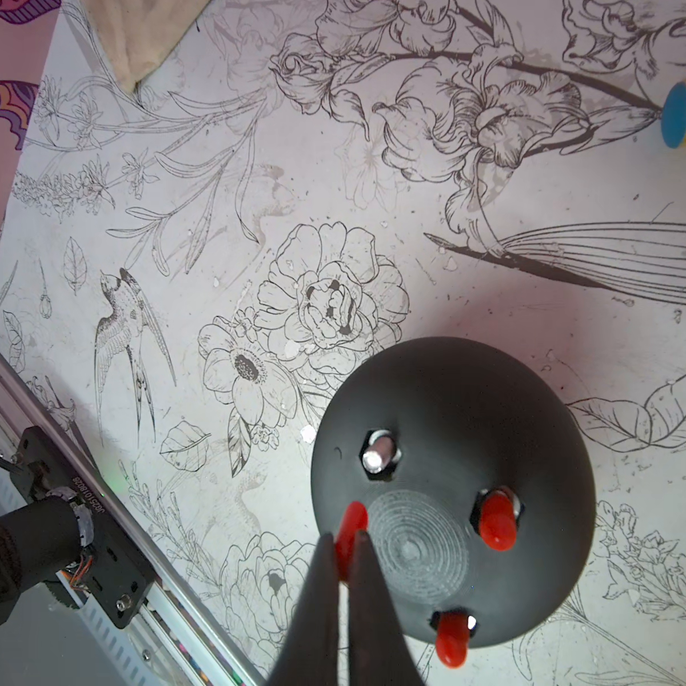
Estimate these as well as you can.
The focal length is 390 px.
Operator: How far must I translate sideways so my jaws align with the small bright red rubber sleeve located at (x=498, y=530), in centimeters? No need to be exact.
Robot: Right 4 cm
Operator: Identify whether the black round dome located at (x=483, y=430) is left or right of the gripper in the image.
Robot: Right
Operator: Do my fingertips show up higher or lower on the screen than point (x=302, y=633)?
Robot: Higher
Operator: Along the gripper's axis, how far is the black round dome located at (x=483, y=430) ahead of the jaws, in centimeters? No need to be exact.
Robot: 4 cm
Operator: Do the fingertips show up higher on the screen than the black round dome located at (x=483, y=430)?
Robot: No
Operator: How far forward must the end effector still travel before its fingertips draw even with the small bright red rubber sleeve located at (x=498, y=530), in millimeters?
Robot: 12 mm
